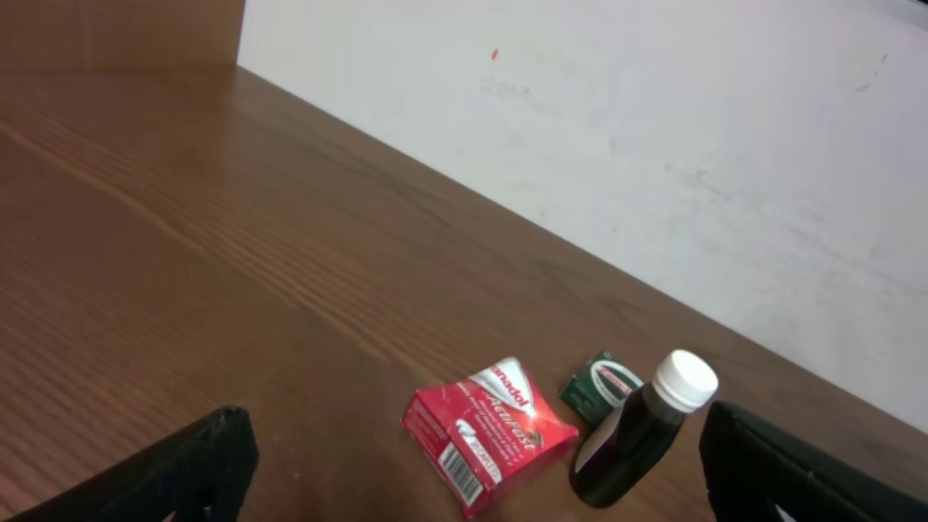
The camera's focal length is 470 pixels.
Left/right offset of the green packet at (602, 383) with respect to the end effector? Roughly is fine.
From here, 10 cm to the right.
How far ahead of your fingertips is the green packet at (602, 383), counting only the way the gripper faces? Roughly is fine.
21 cm along the approach axis.
Quick one: lateral offset from the jaws to the bottle at (637, 441)? Roughly is fine.
Something like 10 cm to the right.
Hey, is the red box at (493, 427) within 40 cm of your fingertips right now? Yes or no?
yes
